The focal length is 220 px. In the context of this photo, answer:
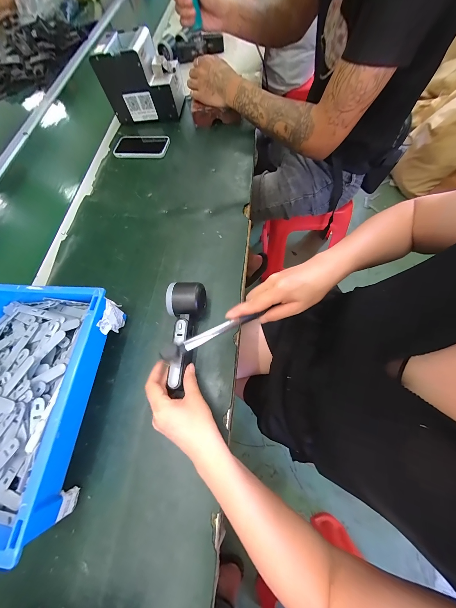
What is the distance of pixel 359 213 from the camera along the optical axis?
133.3 cm

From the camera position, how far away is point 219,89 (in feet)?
1.709

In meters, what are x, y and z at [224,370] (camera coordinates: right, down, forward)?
(-0.005, 0.104, 0.343)

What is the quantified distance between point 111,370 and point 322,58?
31.44 inches

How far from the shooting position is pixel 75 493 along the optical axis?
0.976 feet

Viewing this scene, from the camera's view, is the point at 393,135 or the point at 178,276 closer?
the point at 178,276

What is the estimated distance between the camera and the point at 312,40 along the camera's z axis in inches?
34.17

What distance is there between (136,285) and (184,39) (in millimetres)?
840

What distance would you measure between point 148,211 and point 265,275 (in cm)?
72.0

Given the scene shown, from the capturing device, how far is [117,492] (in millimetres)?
303

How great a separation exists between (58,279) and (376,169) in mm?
878

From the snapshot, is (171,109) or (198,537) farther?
(171,109)

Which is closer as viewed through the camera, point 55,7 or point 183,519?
point 183,519

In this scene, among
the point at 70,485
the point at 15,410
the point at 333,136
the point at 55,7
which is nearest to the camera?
the point at 15,410

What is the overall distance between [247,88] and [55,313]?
59.8 centimetres

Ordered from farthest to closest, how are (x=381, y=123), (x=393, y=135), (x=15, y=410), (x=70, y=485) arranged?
(x=393, y=135) > (x=381, y=123) > (x=70, y=485) > (x=15, y=410)

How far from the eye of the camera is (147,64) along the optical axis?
535 mm

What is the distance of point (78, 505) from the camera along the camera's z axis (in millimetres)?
300

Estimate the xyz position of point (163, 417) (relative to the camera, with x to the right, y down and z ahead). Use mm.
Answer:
(-77, 136, 263)

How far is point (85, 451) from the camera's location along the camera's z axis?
0.325 metres

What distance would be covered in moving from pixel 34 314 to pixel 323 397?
1.440 ft

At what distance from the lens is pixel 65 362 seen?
1.016 ft

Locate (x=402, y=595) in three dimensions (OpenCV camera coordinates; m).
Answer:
(0.150, 0.251, 0.189)
